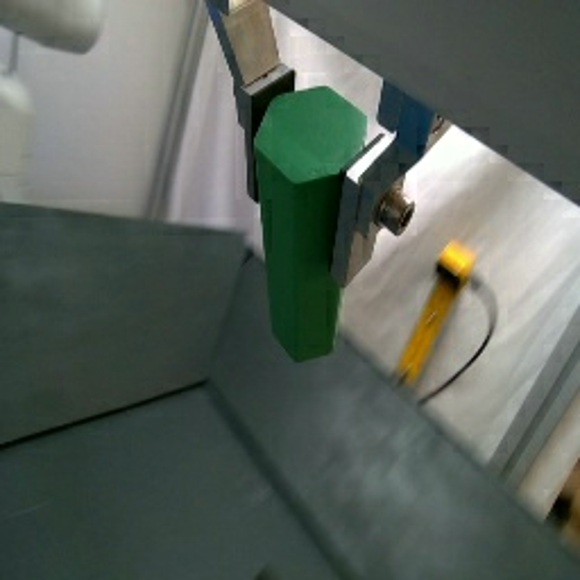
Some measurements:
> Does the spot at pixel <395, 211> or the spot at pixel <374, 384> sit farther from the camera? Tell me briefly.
It's the spot at pixel <374, 384>.
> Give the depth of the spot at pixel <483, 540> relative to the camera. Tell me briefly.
That's 441 mm.
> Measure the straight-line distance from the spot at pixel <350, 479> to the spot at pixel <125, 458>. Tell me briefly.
roughly 299 mm
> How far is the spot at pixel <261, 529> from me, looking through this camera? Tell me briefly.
It's 451 mm away.
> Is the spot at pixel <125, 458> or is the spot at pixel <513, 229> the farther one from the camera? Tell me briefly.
The spot at pixel <513, 229> sits farther back.
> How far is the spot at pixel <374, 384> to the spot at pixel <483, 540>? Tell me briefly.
Estimated: 201 mm.
